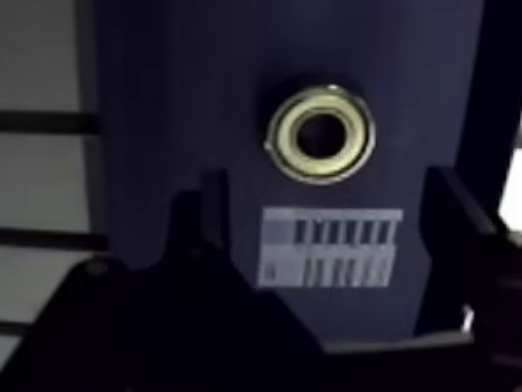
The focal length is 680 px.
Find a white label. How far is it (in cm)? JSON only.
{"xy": [334, 248], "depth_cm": 24.1}
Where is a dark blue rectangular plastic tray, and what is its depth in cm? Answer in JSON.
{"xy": [171, 0], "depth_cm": 20.2}
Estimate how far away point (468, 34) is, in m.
0.203
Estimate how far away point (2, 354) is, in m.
0.282
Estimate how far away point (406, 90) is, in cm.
21.3
